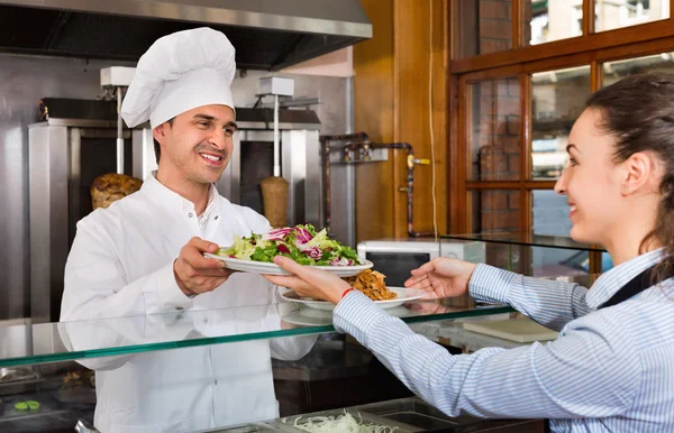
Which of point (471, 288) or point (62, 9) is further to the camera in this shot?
point (62, 9)

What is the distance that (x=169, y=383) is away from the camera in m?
1.41

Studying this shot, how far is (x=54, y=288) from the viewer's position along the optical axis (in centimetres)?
345

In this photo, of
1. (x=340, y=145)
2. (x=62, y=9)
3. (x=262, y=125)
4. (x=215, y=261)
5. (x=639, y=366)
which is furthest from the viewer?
(x=340, y=145)

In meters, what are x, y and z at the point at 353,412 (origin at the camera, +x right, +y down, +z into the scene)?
(0.03, 0.37, 1.51)

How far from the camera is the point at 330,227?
4.58m

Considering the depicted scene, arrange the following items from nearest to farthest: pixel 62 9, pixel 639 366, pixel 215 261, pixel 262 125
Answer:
pixel 639 366 → pixel 215 261 → pixel 62 9 → pixel 262 125

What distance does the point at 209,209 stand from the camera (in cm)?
214

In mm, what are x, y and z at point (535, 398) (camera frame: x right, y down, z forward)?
(256, 236, 1022)

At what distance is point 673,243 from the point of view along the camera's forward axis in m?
1.07

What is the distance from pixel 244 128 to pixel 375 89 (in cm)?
102

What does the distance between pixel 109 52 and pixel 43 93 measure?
37cm

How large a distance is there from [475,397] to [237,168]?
2906mm

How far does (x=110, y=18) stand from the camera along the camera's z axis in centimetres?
338

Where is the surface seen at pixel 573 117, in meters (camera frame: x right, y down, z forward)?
(1.16, -0.49, 3.90)

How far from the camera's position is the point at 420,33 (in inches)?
175

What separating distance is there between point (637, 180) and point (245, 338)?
0.59 metres

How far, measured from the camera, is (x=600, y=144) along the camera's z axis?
111cm

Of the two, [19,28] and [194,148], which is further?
[19,28]

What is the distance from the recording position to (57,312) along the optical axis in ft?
11.3

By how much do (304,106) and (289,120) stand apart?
37cm

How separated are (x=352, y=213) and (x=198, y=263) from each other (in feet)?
10.8

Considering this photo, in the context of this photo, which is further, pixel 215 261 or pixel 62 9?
pixel 62 9
